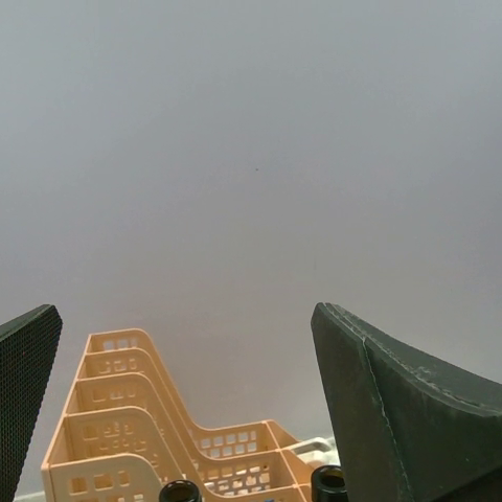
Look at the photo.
From where the picture was taken, the dark bottle at [327, 478] is about 294 millimetres away.
Compared with the fingertips, the dark bottle at [327, 478] sits off to the side by 86 millimetres to the right.
